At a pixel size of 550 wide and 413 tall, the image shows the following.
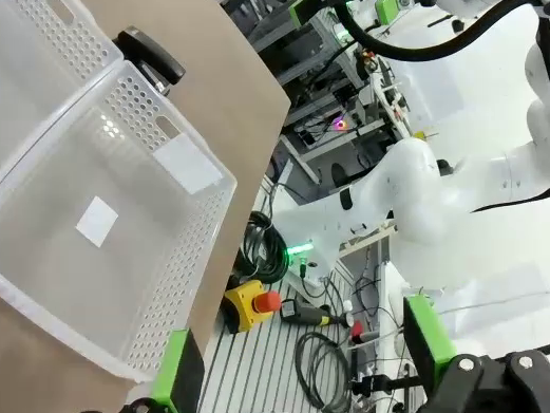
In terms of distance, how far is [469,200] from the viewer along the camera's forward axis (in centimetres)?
69.5

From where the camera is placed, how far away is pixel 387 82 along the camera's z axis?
7.282 feet

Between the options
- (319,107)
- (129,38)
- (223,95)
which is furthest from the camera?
(319,107)

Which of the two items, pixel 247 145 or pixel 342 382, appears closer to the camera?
pixel 247 145

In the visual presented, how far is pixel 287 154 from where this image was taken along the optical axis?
8.037 feet

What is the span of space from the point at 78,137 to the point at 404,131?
2.153 m

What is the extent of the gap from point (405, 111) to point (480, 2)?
6.387ft

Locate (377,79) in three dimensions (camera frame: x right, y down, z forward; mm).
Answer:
(607, -756, 2143)

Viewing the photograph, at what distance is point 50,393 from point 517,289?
987 millimetres

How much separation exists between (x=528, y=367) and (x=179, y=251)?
1.303 feet

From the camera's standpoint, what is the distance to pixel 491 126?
114.78 inches

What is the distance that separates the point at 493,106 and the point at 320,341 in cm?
308.1

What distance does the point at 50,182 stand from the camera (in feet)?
1.192

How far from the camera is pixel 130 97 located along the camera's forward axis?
426mm

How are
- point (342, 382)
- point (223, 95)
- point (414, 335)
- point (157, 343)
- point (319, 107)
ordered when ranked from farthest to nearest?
point (319, 107) > point (342, 382) > point (223, 95) > point (157, 343) > point (414, 335)

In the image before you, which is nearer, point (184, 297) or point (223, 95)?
point (184, 297)

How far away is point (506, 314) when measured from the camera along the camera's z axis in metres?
0.769

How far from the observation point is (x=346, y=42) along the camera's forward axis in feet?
6.615

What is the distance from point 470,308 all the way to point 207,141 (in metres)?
0.726

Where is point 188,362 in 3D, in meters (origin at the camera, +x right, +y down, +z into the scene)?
(-0.032, 0.057, 0.129)

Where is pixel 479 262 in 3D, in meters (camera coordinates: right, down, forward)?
(1.410, 0.382, 2.362)

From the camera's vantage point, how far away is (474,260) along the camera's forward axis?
94.96 inches

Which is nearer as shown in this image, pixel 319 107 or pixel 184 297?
pixel 184 297
